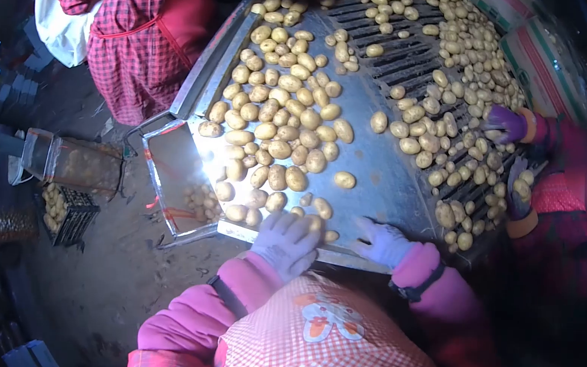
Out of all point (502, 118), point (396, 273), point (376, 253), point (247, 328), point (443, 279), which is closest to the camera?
point (247, 328)

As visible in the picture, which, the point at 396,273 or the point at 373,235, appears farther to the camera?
the point at 373,235

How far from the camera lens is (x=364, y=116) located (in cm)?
48.2

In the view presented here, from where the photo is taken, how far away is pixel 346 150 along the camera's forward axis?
1.589ft

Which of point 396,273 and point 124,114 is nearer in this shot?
point 396,273

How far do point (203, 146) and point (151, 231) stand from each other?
105.4 centimetres

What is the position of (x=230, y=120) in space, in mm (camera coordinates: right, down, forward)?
(-128, -130, 452)

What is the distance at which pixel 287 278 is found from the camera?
368mm

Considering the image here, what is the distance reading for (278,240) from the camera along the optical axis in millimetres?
377

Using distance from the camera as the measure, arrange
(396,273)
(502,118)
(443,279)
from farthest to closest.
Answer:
(502,118) > (396,273) > (443,279)

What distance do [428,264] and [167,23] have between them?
63.6cm

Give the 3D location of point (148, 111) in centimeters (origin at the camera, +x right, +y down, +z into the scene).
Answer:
(-41.0, -20.5, 54.2)

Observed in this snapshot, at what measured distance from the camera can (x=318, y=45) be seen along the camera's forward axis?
0.496 m

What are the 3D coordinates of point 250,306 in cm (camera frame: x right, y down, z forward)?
(-6.4, 18.7, 31.3)

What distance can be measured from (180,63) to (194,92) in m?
0.085

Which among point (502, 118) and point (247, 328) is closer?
point (247, 328)

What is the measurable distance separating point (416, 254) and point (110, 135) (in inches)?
68.20

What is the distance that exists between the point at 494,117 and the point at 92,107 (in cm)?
224.2

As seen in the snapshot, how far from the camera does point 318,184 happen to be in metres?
0.479

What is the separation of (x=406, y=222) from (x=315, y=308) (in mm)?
331

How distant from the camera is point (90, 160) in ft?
2.895

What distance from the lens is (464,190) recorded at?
0.489 metres

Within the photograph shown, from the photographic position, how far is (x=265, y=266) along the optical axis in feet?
1.171
